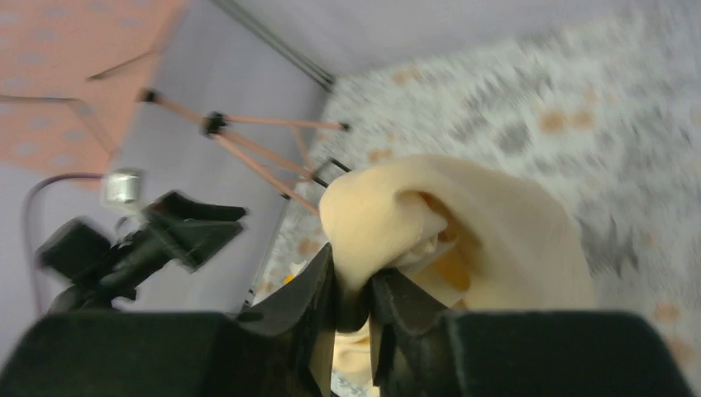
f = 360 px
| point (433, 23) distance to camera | 70.5 cm |
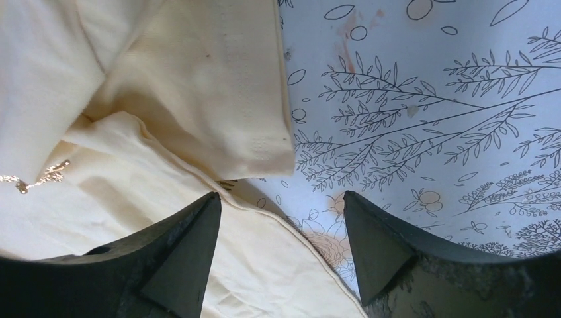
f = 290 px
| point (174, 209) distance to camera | 20.9 cm |
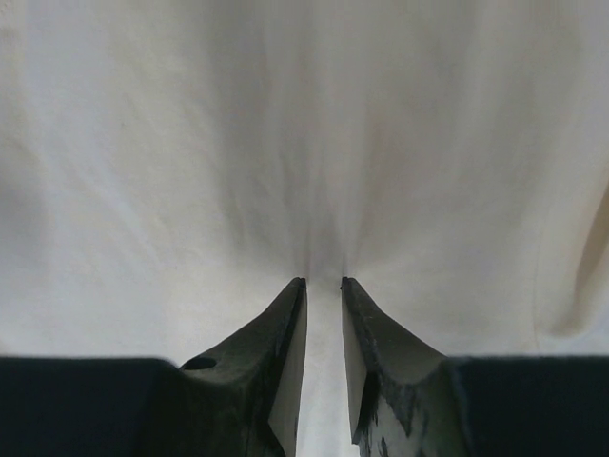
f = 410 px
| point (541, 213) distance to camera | 13.5 cm |
